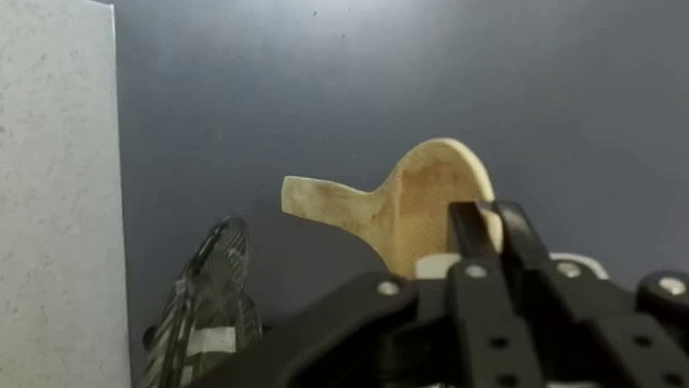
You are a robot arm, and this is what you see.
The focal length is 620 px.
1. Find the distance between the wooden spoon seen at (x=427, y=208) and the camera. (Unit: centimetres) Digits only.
20.0
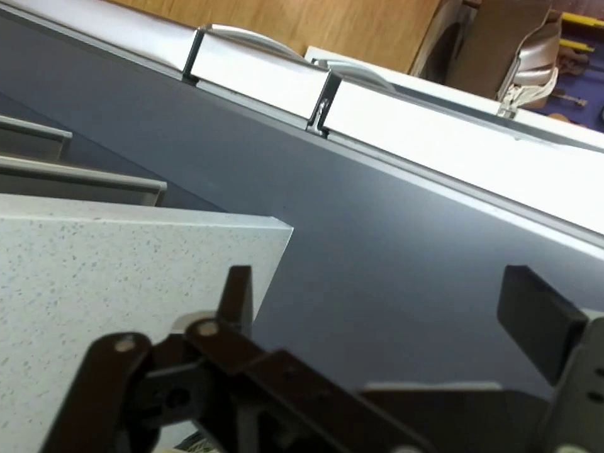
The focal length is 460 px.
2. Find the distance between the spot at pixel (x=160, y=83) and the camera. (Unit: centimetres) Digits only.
69.3
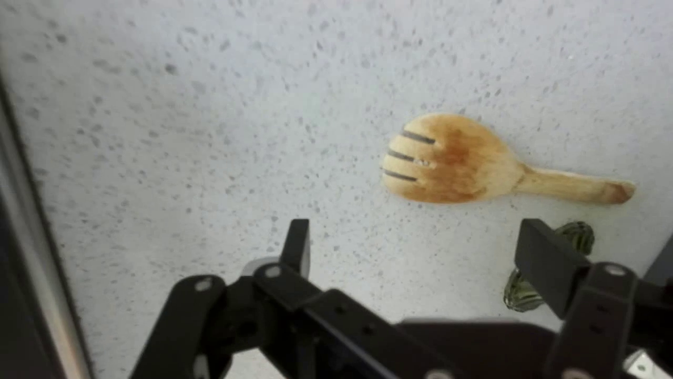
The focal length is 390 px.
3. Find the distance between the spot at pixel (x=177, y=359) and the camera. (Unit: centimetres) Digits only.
8.2
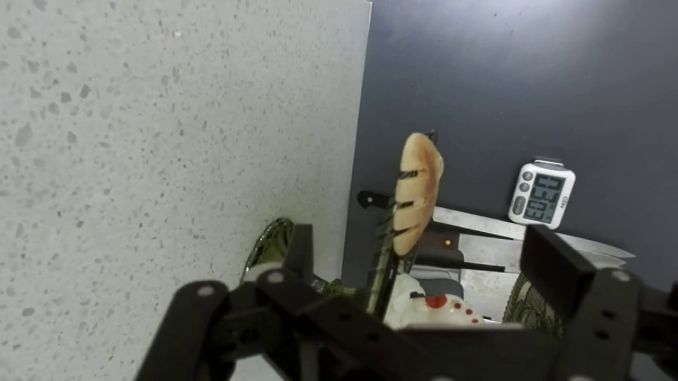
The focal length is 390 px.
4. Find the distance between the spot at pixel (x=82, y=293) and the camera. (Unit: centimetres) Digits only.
16.3
